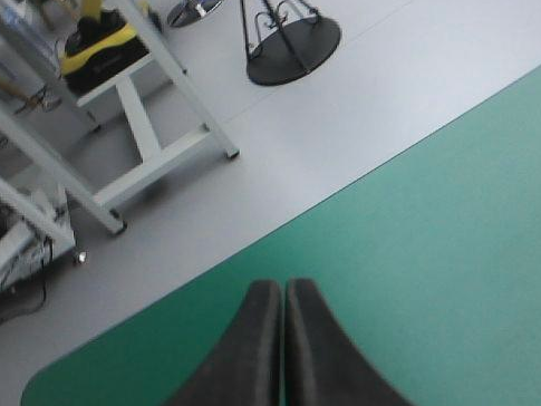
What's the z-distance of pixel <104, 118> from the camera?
10.9 feet
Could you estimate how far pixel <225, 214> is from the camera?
7.2 feet
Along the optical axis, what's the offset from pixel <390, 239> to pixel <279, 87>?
6.5 feet
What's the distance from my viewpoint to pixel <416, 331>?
1.8 feet
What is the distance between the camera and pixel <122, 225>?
8.1 feet
